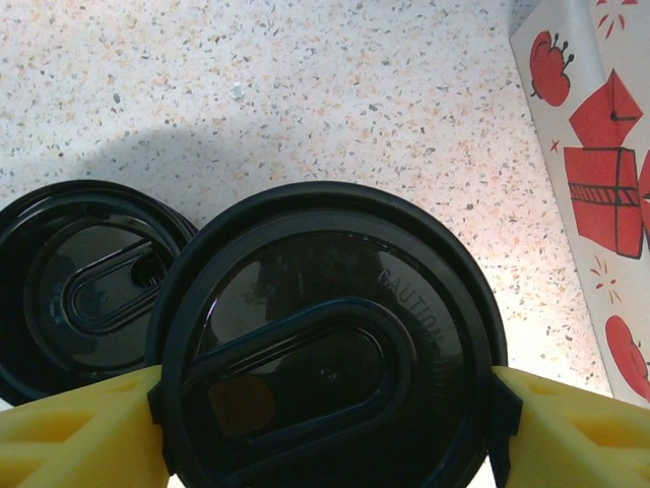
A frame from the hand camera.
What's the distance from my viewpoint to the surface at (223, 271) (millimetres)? approx. 87 mm
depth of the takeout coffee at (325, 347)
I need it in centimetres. approx. 9.0 cm
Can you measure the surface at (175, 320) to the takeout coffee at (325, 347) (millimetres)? approx. 34 mm
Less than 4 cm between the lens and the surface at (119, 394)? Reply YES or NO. NO
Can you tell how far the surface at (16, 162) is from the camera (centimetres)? approx. 20.4 cm
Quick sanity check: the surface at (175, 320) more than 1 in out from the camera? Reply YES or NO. YES
